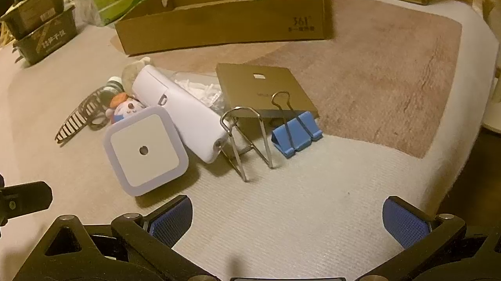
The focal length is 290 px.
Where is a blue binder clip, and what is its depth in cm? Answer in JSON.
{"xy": [291, 137], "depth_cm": 25.5}
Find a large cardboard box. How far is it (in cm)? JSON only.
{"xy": [274, 3], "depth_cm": 36.6}
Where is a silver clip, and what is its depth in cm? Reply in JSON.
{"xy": [237, 165], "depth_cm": 25.4}
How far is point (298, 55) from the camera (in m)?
0.378
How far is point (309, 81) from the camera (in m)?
0.336
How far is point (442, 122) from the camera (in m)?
0.266
